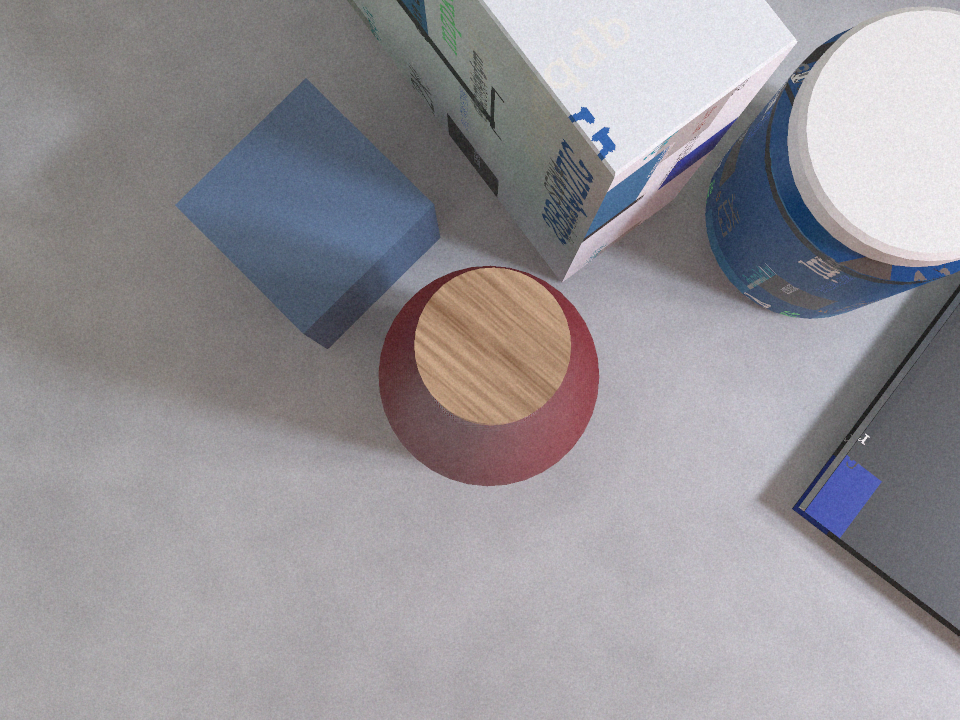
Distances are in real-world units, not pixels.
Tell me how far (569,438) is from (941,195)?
0.422 ft

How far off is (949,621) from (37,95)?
40.5 cm

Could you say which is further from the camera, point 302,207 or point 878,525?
point 878,525

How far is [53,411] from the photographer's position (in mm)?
451

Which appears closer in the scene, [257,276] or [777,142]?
[777,142]

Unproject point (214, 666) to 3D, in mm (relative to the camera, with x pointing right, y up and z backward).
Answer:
(-102, -118, -444)

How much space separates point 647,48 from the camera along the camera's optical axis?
27.8 centimetres

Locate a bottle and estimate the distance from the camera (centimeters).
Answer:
(488, 376), 22.1 centimeters

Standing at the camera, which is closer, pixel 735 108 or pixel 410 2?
pixel 735 108

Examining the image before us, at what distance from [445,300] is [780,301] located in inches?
9.31

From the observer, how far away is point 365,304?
44.1 centimetres

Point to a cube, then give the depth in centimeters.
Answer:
(313, 215), 39.4 centimeters

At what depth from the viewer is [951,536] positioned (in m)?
0.430

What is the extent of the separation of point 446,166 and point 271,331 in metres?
0.095

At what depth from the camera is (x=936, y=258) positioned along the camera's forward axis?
328 millimetres

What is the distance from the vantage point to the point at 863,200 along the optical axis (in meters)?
0.328

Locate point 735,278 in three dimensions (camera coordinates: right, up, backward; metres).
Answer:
(0.097, 0.031, -0.440)

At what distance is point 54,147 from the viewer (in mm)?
459

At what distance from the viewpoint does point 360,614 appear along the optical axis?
1.461 feet
